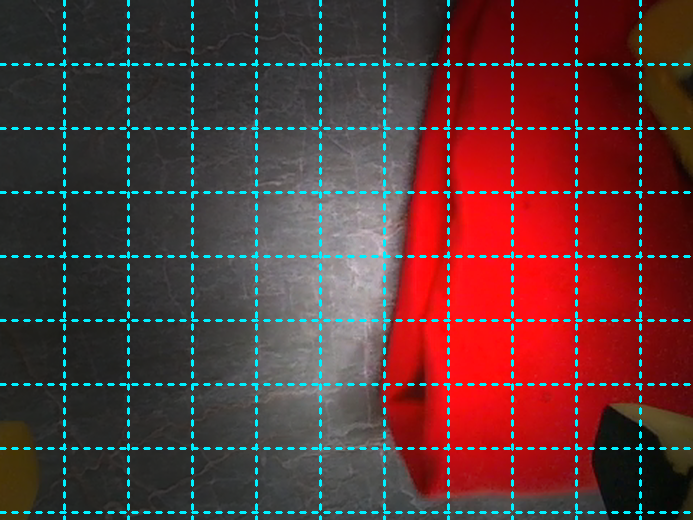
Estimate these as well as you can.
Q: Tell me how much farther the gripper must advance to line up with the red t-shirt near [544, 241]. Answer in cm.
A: About 10.6 cm
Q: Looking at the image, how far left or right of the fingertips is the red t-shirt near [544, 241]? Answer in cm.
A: Right: 8.0 cm
